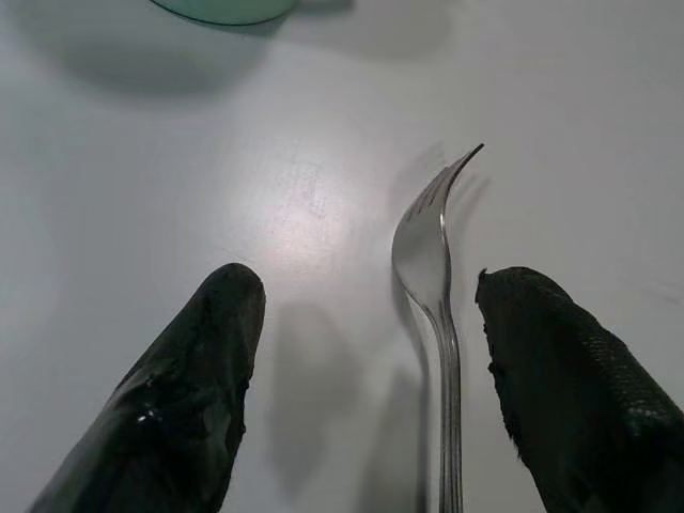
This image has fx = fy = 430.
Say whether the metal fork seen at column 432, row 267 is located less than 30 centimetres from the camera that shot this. Yes.
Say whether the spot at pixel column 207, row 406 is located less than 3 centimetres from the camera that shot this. No.
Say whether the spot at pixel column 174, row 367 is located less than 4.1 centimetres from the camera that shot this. No.
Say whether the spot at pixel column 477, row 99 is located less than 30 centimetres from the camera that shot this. Yes.
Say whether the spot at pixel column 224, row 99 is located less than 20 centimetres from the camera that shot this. Yes.
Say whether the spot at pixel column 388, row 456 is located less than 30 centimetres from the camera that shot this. Yes.
